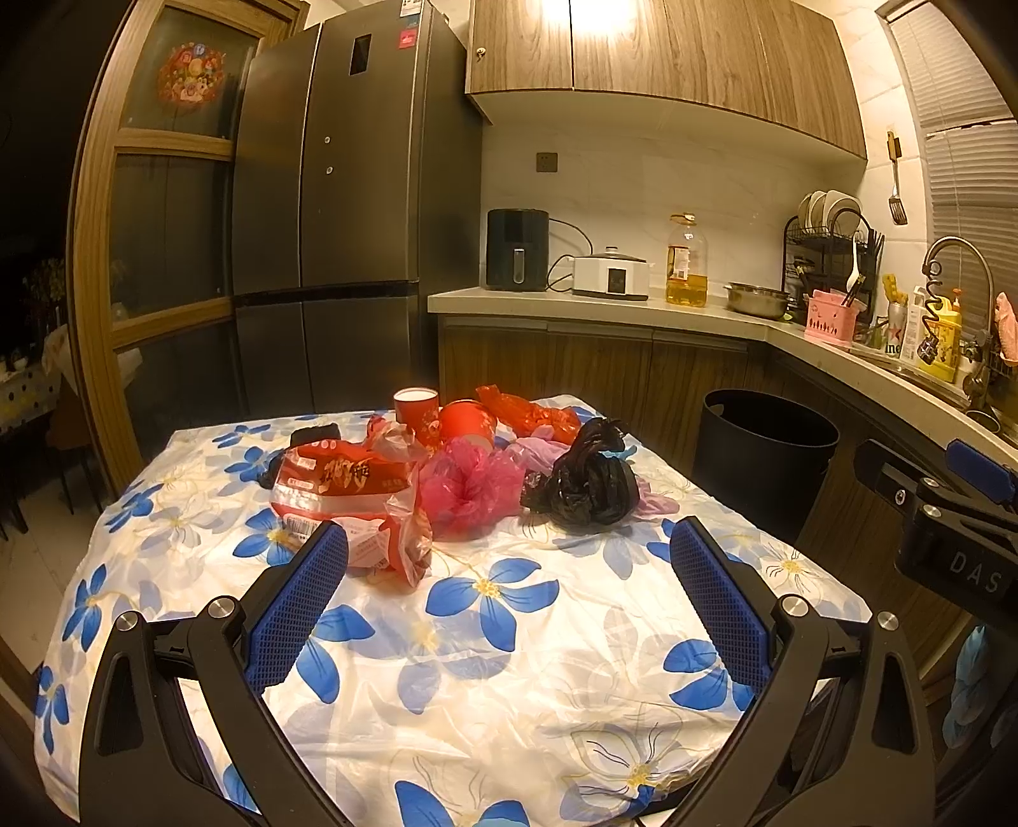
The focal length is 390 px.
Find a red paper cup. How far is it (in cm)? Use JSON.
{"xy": [415, 406], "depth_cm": 43.2}
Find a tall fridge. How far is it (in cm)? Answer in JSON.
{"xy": [358, 168], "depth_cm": 84.4}
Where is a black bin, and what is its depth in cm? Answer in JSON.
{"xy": [765, 451], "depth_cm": 40.0}
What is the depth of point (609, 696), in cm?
20.1
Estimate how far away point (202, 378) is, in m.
1.087
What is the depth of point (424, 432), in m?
0.439
